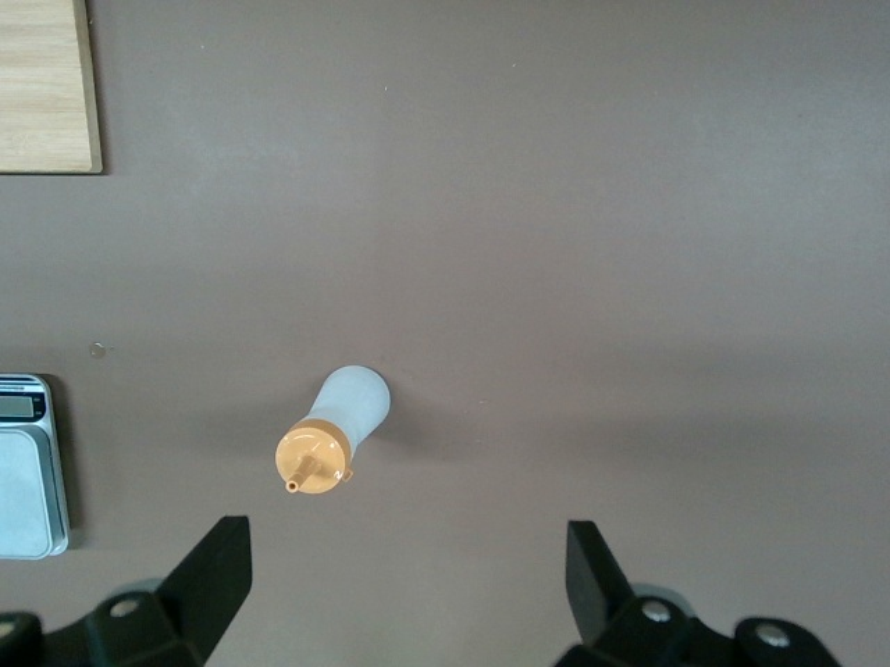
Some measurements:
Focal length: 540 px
Question: Quick one: depth of the bottle? In meters, please. Answer in JSON.
Answer: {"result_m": 0.392}

Question: What's the horizontal offset of the bottle from the tool tip in this view? In meters, please. Answer in JSON. Count right as positive.
Answer: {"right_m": -0.083}

